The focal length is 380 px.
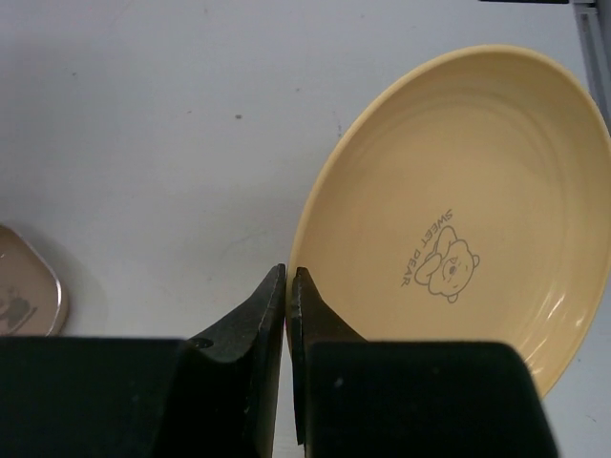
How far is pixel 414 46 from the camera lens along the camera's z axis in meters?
0.434

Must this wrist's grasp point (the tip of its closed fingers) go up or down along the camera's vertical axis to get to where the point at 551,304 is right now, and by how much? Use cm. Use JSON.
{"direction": "down", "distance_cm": 2.4}

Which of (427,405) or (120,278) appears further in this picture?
(120,278)

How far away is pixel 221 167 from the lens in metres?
0.394

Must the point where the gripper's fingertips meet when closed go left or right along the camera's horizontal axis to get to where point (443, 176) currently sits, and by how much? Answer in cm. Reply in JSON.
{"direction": "right", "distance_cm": 7.1}

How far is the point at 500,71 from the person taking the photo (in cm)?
15.5

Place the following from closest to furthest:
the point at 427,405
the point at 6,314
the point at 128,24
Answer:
the point at 427,405 < the point at 6,314 < the point at 128,24

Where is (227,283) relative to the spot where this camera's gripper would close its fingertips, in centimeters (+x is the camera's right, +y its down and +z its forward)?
(-6.8, 3.0, 20.7)

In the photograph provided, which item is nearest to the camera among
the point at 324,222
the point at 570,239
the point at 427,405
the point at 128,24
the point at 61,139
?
the point at 427,405

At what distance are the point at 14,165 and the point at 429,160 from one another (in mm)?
440

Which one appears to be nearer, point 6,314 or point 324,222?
point 324,222

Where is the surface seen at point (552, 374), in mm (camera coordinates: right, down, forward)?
(137, 78, 206)

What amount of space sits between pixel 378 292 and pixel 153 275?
25.9 cm

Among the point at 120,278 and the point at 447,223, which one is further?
the point at 120,278

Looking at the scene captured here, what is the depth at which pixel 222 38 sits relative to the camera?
44.6cm

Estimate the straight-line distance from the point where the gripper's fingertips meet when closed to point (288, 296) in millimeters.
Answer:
40

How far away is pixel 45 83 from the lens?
432 millimetres

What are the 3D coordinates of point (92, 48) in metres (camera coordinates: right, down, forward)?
(-0.258, -0.226, 0.447)

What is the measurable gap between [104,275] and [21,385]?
37.5cm

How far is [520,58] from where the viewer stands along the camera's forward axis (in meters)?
0.150

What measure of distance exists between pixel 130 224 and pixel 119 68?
0.200 meters

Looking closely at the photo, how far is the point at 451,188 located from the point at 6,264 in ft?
1.353

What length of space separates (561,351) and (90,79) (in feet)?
1.700

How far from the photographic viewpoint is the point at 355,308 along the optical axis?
0.569 ft

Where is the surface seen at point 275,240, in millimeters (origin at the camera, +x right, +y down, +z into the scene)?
(-30, 6, 367)

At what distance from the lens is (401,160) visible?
0.537 ft

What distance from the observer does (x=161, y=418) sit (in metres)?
0.030
